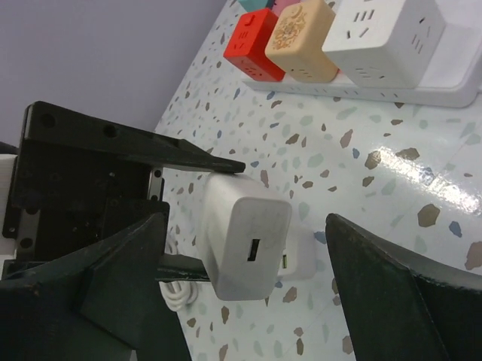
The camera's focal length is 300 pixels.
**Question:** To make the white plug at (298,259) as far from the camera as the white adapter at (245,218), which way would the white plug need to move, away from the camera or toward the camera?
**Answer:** Toward the camera

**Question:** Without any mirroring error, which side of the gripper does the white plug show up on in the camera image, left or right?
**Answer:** Right

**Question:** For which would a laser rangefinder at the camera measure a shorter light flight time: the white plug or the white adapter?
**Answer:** The white adapter

